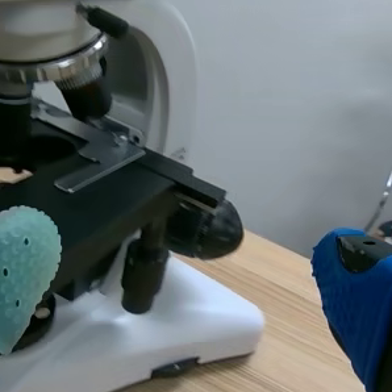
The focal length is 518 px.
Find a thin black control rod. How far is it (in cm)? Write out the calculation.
Pixel: (140, 278)
Opposite edges: (123, 265), (163, 274)
Span in the image = sqrt((163 - 123)^2 + (274 - 265)^2) = 41 px
Actual span ≈ 2.6 cm
Distance = focal length * actual span / span in the image = 518 * 2.6 / 41 = 32.8 cm
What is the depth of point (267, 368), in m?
0.45
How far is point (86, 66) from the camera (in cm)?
25.1
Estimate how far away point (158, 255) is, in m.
0.33
